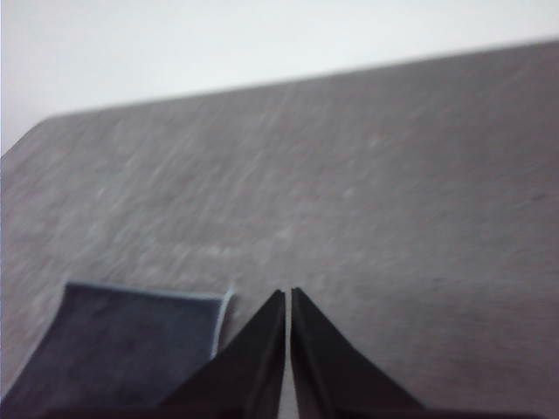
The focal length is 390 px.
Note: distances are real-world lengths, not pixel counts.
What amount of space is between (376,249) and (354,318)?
77 mm

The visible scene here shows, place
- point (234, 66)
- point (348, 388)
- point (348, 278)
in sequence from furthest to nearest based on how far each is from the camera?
1. point (234, 66)
2. point (348, 278)
3. point (348, 388)

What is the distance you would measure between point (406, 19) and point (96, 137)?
61.7cm

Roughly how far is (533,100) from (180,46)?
22.33 inches

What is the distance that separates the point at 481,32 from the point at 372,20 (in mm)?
150

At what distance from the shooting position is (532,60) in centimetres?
51.4

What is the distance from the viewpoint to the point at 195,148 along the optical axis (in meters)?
0.644

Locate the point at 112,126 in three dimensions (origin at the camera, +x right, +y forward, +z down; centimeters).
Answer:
(-35.9, 81.6, -16.9)

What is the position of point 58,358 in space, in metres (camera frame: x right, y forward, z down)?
(-0.251, 0.436, 0.165)

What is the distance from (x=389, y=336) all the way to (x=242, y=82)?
54.9cm

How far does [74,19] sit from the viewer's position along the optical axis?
0.742 m

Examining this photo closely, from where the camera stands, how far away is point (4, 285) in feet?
1.855

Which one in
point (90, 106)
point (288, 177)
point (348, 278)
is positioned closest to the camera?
point (348, 278)

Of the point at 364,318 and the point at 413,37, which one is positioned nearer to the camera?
the point at 364,318

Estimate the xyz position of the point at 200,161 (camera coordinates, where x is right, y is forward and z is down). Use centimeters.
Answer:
(-13.4, 61.2, -7.2)

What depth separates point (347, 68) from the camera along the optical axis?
25.49 inches

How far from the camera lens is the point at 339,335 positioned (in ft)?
0.310

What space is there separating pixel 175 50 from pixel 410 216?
544 millimetres

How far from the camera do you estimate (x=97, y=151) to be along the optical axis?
0.757m

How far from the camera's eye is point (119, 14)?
2.313 feet

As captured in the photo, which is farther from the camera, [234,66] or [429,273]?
[234,66]

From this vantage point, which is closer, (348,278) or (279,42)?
(348,278)

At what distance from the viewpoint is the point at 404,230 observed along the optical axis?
0.402 m
